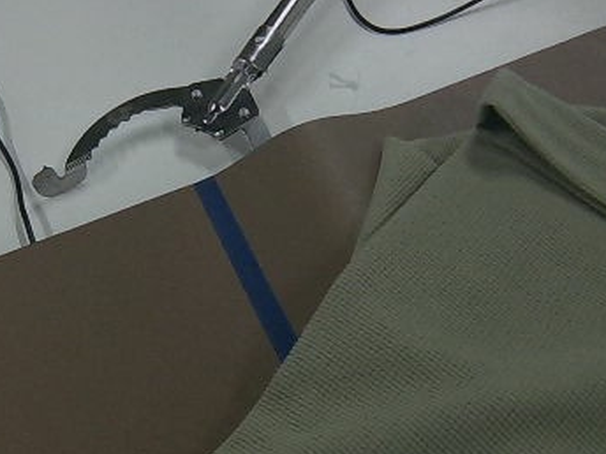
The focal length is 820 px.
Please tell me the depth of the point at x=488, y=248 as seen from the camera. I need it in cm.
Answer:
34.2
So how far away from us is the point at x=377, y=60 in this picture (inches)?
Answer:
22.4
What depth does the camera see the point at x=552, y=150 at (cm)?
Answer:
35.8
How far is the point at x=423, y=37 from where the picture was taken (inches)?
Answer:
22.9
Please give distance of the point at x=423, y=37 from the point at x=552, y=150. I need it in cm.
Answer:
24.4
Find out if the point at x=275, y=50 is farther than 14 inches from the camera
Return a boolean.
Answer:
true
